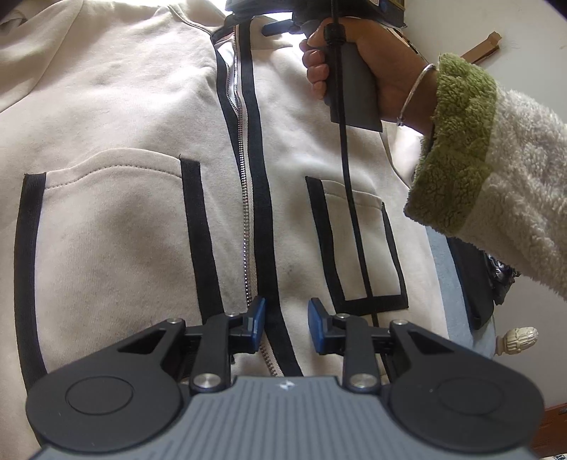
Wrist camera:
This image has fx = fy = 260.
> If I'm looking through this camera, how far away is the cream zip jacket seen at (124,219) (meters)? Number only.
0.12
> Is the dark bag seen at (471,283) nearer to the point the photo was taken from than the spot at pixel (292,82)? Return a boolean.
false
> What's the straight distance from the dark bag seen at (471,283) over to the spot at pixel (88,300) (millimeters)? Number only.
556
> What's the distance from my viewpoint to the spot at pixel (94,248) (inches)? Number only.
4
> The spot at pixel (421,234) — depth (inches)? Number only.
13
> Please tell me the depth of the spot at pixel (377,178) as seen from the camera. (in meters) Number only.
0.32
